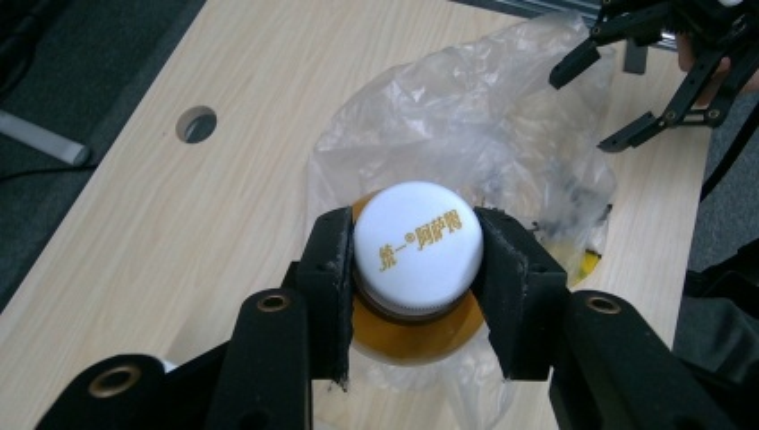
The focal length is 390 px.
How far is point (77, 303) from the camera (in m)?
0.388
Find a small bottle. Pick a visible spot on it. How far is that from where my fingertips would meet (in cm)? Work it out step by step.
Where the fingertips would meet: pixel (412, 240), depth ≈ 11.4 cm
Small bottle: pixel (417, 232), depth ≈ 9.1 cm
Forward = object depth - fingertip depth = 9.1 - 11.4 = -2.3 cm
Right of the fingertips ≈ -0.1 cm
Down from the fingertips ≈ -0.4 cm
Straight-line distance = sqrt(forward^2 + right^2 + down^2) = sqrt((-2.3)^2 + (-0.1)^2 + (-0.4)^2) = 2.3 cm
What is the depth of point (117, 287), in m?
0.389
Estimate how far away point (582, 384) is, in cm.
6.5
